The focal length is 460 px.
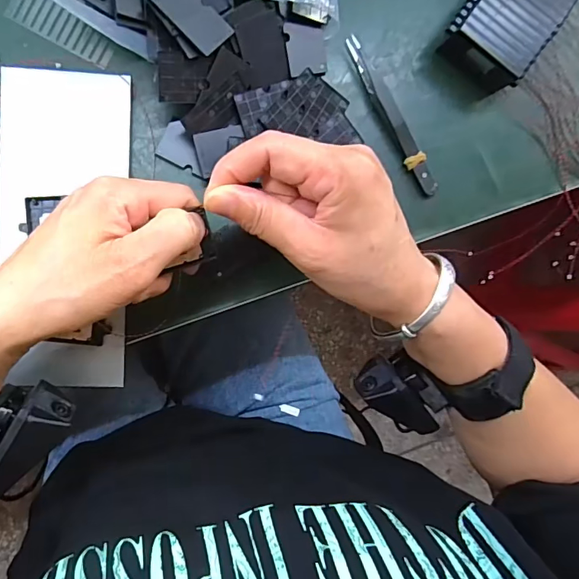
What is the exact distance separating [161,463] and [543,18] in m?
0.403

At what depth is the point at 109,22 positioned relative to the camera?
10.21 inches

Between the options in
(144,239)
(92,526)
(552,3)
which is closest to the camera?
(144,239)

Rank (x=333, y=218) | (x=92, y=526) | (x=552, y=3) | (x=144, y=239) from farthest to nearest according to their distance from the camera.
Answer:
(x=552, y=3), (x=92, y=526), (x=333, y=218), (x=144, y=239)

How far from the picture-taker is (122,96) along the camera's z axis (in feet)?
0.930

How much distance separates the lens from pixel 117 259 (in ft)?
0.651

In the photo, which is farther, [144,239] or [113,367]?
[113,367]

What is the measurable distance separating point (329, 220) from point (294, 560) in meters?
0.177

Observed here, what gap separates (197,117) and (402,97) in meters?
0.142

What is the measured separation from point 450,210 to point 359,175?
0.145m

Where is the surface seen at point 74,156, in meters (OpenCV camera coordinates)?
(-0.140, -0.086, 0.277)

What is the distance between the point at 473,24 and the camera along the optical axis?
0.317m

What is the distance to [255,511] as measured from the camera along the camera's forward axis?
270 millimetres

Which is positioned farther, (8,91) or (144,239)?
(8,91)

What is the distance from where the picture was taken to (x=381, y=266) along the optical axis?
23.7cm

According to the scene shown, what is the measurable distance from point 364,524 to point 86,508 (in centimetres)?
18.0

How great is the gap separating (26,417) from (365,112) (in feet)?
0.937

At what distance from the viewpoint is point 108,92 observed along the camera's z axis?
0.281 meters

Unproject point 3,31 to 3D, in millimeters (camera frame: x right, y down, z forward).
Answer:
(-184, -166, 270)

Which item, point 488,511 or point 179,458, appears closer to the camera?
point 488,511

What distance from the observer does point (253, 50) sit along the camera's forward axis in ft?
0.976

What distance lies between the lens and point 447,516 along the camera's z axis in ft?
0.974

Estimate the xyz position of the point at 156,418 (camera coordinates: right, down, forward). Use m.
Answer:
(-0.142, 0.136, 0.457)
